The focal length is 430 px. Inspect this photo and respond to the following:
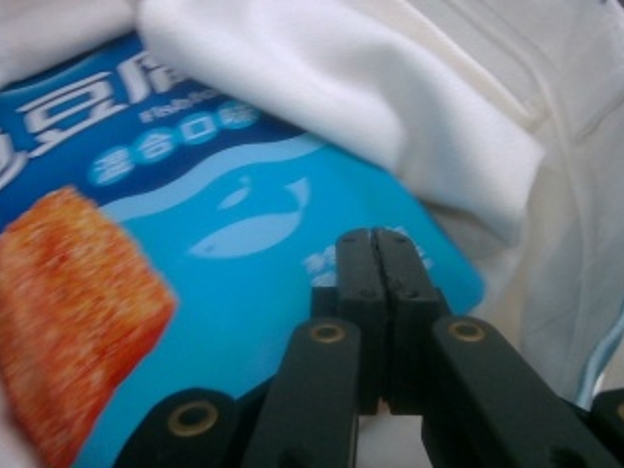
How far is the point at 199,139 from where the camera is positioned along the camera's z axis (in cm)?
15.0

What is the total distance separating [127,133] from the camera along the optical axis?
15.4 cm

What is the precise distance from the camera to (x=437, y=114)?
137mm

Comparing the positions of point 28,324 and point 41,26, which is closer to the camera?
point 28,324

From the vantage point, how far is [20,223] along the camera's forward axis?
0.15 meters

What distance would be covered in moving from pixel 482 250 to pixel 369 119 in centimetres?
6.0

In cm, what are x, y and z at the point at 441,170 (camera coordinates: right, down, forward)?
(4.3, -2.1, 14.0)

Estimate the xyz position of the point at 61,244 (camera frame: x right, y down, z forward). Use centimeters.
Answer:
(-7.7, 0.3, 13.4)

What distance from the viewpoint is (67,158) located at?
15.3cm

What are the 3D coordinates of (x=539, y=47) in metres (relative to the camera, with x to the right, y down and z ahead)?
(0.075, -0.061, 0.136)

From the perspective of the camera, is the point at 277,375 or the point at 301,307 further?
the point at 301,307

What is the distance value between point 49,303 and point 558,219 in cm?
15.6

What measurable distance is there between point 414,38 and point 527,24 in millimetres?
38

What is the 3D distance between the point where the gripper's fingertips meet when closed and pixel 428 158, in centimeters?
5.2

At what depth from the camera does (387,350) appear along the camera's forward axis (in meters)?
0.08

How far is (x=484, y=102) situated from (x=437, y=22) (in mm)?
48

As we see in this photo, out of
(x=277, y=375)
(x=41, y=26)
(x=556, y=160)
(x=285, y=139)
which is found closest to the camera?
(x=277, y=375)

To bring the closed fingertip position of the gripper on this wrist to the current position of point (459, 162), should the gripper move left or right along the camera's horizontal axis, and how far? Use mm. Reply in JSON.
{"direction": "right", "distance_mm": 33}

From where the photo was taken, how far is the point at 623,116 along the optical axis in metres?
0.11

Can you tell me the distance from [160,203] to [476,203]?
10.0 centimetres

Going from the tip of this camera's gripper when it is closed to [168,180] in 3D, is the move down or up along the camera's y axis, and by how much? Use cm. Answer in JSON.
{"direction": "up", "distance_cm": 2.4}

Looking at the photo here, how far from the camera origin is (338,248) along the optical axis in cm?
9.6

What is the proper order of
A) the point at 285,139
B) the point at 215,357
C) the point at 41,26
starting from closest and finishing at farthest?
the point at 215,357
the point at 285,139
the point at 41,26

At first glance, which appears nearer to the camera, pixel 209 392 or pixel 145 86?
pixel 209 392

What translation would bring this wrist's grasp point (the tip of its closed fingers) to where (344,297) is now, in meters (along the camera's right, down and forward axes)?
(-0.008, 0.005, -0.034)

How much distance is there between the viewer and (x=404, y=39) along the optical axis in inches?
5.77

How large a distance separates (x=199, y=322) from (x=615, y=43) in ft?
0.44
